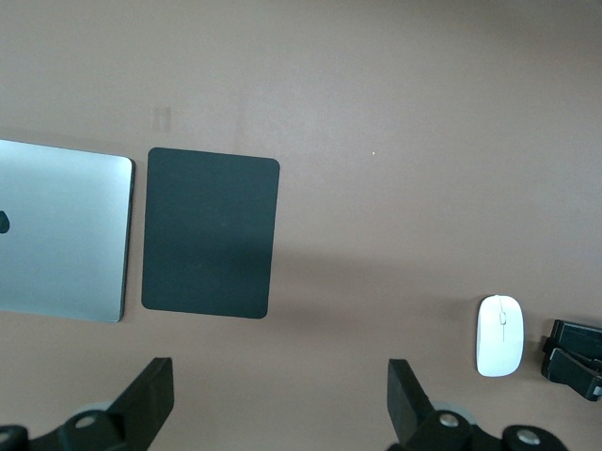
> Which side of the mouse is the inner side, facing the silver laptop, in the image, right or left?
left
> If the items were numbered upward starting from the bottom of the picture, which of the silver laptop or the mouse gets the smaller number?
the mouse
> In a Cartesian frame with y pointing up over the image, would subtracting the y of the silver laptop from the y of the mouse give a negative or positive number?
negative
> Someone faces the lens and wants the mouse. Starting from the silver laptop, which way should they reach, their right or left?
left
